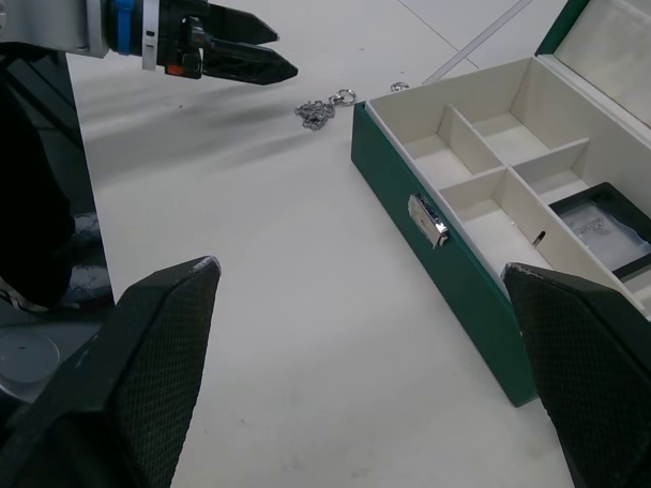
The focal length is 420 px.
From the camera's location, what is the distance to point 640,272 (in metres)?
0.271

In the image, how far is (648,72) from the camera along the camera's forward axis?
288 mm

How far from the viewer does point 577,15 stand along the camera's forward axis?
0.321 meters

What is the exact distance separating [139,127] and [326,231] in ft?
0.673

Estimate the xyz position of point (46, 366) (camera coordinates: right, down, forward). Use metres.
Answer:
(-0.254, 0.111, 0.381)

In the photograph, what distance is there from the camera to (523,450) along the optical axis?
226mm

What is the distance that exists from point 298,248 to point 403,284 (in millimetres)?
78

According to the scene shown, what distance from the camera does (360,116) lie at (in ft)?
1.005

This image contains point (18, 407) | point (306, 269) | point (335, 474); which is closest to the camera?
point (335, 474)

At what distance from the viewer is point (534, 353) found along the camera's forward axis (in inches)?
3.59

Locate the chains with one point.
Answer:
(318, 109)

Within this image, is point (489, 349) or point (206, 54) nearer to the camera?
point (489, 349)

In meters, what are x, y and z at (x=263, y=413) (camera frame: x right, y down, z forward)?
(-0.035, 0.096, 0.238)

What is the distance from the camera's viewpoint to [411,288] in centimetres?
28.3

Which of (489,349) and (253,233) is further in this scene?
(253,233)

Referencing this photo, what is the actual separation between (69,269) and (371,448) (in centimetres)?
109.1

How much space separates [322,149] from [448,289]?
16.6 centimetres

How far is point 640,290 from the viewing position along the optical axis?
27.3 cm
